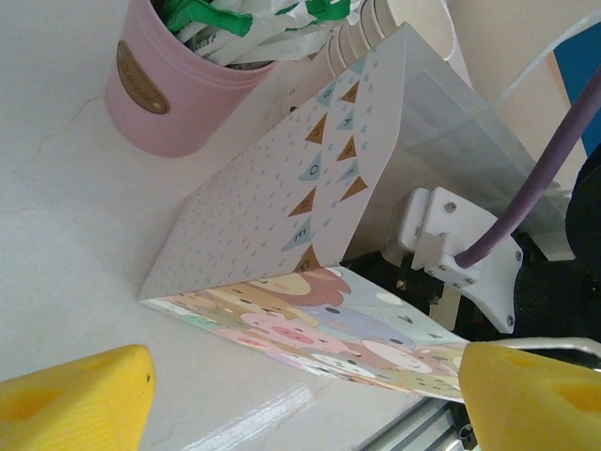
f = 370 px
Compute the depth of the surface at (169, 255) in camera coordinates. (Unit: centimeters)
Around 29.2 cm.
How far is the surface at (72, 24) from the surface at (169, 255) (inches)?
Straight line: 9.3 in.
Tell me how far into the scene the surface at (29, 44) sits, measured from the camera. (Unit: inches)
Close to 12.3 in.
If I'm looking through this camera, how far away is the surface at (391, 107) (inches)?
It's 5.1 in away.
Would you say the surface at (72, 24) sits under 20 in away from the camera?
yes
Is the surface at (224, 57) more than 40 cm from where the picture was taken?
no
